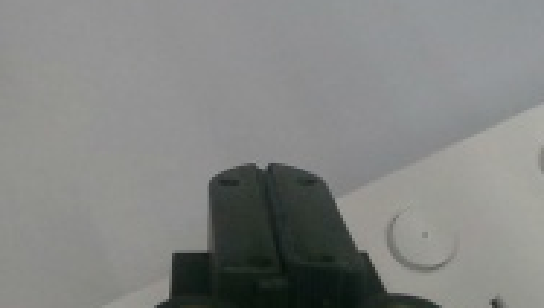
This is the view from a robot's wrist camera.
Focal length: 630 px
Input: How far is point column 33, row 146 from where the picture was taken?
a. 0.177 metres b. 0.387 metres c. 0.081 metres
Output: a
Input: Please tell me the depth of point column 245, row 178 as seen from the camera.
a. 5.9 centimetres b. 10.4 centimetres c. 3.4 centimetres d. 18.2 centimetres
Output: b
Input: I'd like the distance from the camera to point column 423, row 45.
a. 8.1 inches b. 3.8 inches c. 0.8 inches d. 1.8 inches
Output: a
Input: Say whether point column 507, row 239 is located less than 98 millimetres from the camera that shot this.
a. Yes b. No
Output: b
